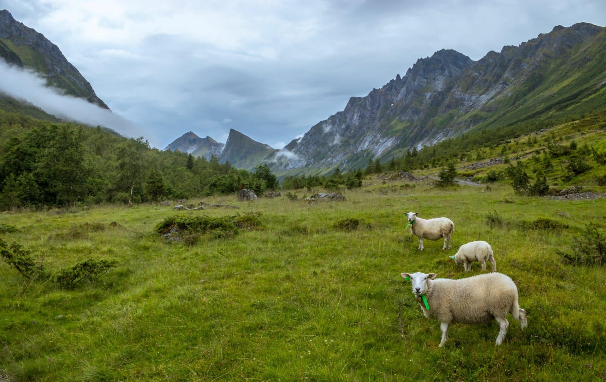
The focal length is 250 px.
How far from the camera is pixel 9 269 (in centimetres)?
916

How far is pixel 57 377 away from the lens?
4.70 m

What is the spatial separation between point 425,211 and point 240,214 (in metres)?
14.6

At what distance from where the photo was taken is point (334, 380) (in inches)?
157

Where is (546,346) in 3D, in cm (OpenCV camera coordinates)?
(439, 281, 445)

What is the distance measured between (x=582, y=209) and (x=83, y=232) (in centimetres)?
3179

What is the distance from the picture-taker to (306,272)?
884 centimetres

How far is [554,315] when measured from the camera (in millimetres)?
5270

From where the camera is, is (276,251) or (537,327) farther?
(276,251)

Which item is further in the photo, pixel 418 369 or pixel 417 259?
pixel 417 259

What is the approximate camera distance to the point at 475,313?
5.12 meters

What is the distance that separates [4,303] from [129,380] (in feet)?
19.5

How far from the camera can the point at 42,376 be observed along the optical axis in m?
4.75

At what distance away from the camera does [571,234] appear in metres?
11.0

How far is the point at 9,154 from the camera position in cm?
3055

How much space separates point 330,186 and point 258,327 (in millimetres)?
38088

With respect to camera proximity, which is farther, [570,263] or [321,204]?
[321,204]

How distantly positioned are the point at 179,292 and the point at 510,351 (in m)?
8.03

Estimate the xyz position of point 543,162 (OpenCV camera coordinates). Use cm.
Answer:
(3586, -426, 3669)

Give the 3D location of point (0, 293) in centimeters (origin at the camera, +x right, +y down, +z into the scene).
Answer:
(-915, 311, 745)

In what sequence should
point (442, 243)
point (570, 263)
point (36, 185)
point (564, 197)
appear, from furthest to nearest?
1. point (36, 185)
2. point (564, 197)
3. point (442, 243)
4. point (570, 263)

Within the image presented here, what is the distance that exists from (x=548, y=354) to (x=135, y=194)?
159 ft

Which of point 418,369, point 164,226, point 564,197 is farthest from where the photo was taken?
point 564,197
